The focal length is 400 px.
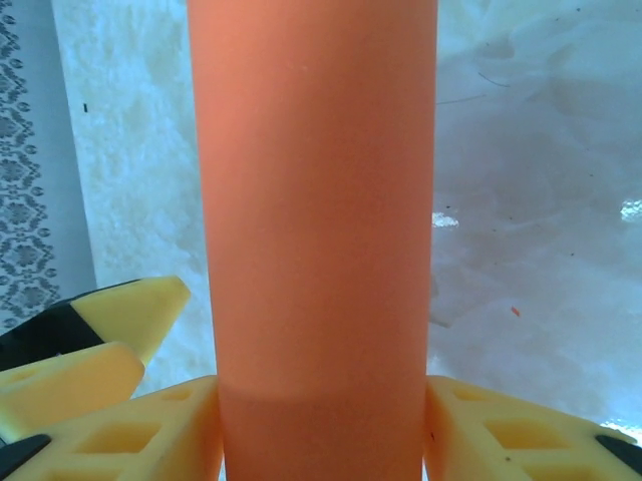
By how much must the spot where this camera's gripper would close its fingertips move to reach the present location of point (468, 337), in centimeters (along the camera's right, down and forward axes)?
(6.2, 0.4, 7.4)

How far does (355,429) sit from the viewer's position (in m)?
0.076

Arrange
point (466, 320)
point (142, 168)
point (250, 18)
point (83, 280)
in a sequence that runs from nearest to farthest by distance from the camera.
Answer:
point (250, 18), point (466, 320), point (142, 168), point (83, 280)

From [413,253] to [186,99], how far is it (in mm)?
280

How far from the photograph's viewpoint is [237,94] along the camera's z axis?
0.222ft

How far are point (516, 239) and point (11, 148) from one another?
0.621 m

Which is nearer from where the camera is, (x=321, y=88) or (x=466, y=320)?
(x=321, y=88)

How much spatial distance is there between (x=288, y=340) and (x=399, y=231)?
1.12 inches

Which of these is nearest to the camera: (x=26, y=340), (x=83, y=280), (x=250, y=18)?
(x=250, y=18)

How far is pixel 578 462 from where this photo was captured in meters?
0.057

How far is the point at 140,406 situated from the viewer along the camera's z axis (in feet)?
0.243

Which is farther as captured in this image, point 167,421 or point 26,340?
point 26,340

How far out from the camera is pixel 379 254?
7.1 cm

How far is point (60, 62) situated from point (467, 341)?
24.66 inches

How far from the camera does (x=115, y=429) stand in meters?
0.070

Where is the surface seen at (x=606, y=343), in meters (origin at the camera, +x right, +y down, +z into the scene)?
(0.097, 0.033, 0.132)

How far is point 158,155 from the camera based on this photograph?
0.345m

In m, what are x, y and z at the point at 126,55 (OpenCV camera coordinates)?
(-0.181, -0.177, 0.364)

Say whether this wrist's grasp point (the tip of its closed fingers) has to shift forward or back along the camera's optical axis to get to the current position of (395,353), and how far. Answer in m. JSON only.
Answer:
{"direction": "back", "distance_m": 0.017}

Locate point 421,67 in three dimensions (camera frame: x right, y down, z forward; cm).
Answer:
(1.8, -3.2, 7.0)

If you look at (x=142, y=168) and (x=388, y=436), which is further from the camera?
(x=142, y=168)

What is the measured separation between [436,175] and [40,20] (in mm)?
612

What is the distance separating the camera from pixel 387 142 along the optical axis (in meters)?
0.068

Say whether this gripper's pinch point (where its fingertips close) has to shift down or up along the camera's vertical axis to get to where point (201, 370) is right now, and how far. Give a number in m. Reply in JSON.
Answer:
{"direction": "down", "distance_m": 0.076}

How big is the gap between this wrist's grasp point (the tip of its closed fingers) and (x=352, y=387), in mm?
21

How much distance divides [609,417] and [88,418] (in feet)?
0.518

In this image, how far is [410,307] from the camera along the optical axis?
0.252ft
